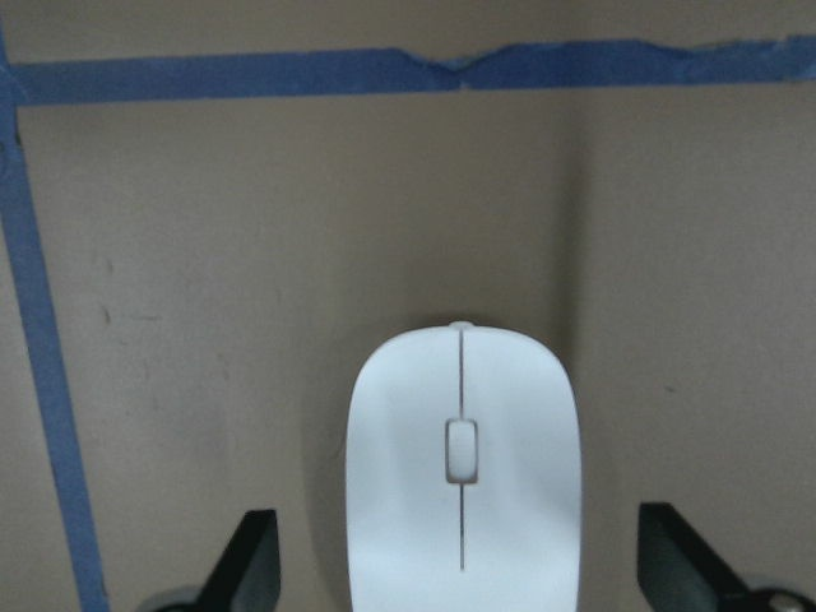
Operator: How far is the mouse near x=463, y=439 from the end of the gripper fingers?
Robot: The gap from the gripper tips to the mouse near x=463, y=439 is around 1.3 in.
